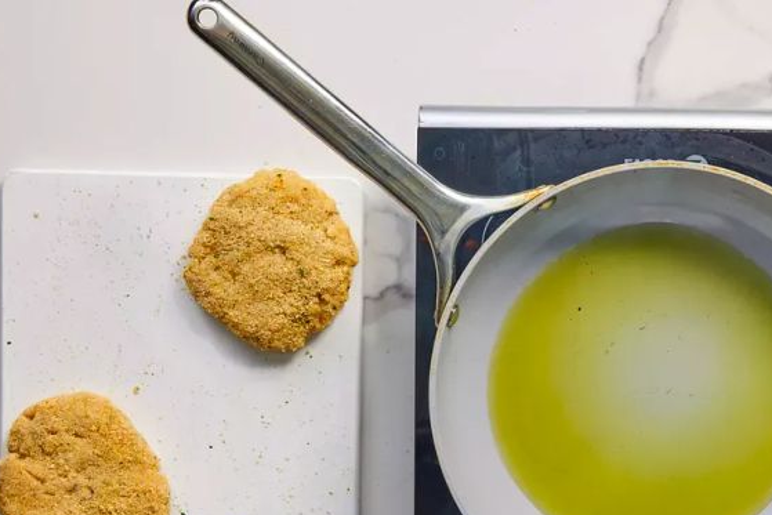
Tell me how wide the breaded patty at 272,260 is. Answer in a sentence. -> The estimated width of the breaded patty at 272,260 is 10.6 cm.
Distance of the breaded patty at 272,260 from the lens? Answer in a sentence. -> The distance between the camera and the breaded patty at 272,260 comes out to 84.8 cm.
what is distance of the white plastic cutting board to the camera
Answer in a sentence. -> The camera depth at the white plastic cutting board is 86.5 cm.
